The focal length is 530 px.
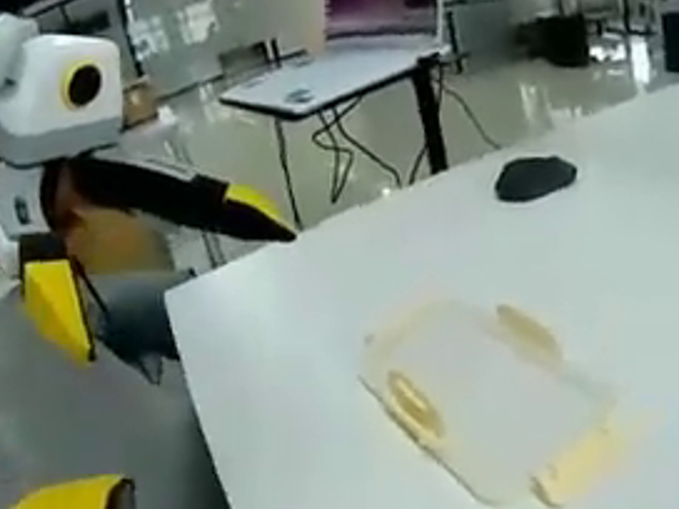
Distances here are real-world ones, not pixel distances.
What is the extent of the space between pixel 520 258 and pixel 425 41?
0.40 metres

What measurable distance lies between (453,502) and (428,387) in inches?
3.91

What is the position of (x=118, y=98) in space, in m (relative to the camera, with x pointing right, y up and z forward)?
(-0.130, 0.088, 0.277)

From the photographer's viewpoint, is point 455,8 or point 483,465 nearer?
point 483,465

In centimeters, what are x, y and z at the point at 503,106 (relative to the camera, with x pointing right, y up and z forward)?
(117.3, 107.9, 356.8)

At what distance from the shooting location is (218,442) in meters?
0.36

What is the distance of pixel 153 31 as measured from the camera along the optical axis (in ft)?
15.48

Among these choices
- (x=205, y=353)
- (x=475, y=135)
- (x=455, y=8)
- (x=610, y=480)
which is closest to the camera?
(x=610, y=480)

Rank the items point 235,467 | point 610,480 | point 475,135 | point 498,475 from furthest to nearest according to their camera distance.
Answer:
point 475,135 > point 235,467 > point 498,475 > point 610,480

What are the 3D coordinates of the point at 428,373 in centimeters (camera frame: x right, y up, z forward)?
(6.2, -8.6, 36.6)

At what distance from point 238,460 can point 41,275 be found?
196 millimetres

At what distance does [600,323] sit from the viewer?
0.35 metres

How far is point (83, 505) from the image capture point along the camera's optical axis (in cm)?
9.1

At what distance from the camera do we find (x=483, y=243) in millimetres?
506

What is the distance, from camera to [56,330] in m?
0.20

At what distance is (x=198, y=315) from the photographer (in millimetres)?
526

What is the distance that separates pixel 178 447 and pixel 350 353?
153 millimetres

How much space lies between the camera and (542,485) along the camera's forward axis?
256 millimetres

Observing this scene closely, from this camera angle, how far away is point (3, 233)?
21.5cm

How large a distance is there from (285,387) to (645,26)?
5.37 m

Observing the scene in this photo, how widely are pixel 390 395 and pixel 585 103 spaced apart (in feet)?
11.53

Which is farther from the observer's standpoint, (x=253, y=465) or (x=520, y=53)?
(x=520, y=53)

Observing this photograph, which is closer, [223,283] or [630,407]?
[630,407]
